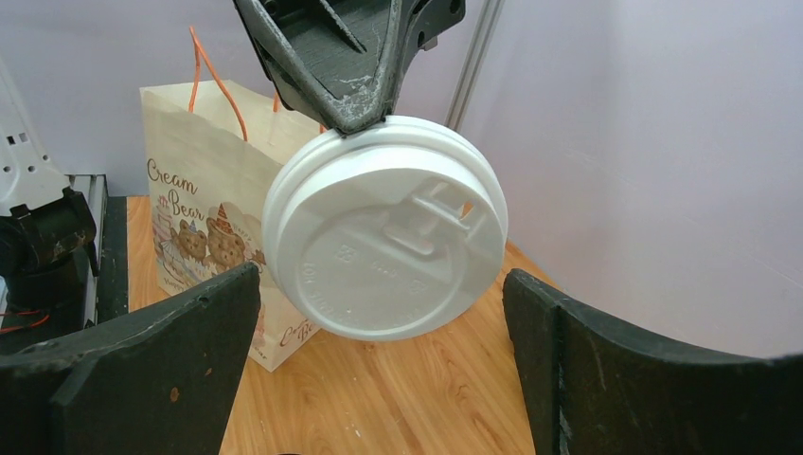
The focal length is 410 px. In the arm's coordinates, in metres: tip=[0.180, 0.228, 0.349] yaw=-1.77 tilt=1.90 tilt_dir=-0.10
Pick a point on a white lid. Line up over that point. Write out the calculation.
White lid: at (383, 264)
Where the gripper would land: (381, 274)
Error right in the image ≈ -0.002 m
Error up in the image ≈ -0.011 m (as if seen from straight overhead; perspective puts the point's pixel above the landing spot)
Image right, in the arm's axes = (cos(yaw), sin(yaw)) = (cos(-1.77), sin(-1.77)) = (-0.198, -0.980)
Image up, in the arm's axes = (-sin(yaw), cos(yaw)) = (0.980, -0.198)
Move = error right × image right + error up × image up = -0.002 × (-0.198, -0.980) + (-0.011) × (0.980, -0.198) = (-0.010, 0.004) m
New position = tip + move = (0.180, 0.228) + (-0.010, 0.004) = (0.170, 0.232) m
Distance to move = √((-0.010)² + 0.004²) = 0.011 m
Lined up already (within 0.02 m)? 0.011 < 0.02, so yes
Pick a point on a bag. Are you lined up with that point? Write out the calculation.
Bag: at (216, 160)
Where the gripper would land: (381, 274)
Error right in the image ≈ -0.154 m
Error up in the image ≈ 0.245 m
Image right, in the arm's axes = (cos(yaw), sin(yaw)) = (cos(-1.77), sin(-1.77)) = (-0.198, -0.980)
Image up, in the arm's axes = (-sin(yaw), cos(yaw)) = (0.980, -0.198)
Move = error right × image right + error up × image up = -0.154 × (-0.198, -0.980) + 0.245 × (0.980, -0.198) = (0.271, 0.102) m
New position = tip + move = (0.180, 0.228) + (0.271, 0.102) = (0.451, 0.330) m
Distance to move = √(0.271² + 0.102²) = 0.290 m
Lined up (within 0.02 m)? 0.290 ≥ 0.02, so no
